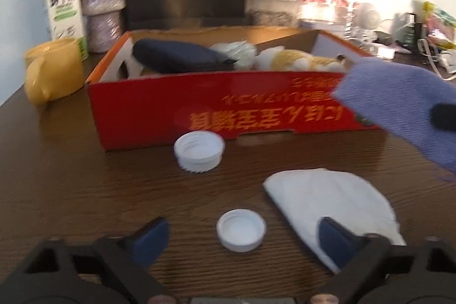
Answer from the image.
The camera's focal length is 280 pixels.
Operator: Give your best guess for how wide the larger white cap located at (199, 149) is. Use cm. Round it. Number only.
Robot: 4
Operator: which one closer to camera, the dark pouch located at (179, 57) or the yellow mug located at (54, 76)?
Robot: dark pouch
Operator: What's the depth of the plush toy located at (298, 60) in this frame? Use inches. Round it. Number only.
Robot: 12
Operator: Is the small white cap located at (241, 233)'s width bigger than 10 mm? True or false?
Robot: true
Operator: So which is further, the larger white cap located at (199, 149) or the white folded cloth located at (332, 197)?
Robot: larger white cap
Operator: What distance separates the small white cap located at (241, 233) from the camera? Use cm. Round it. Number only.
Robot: 17
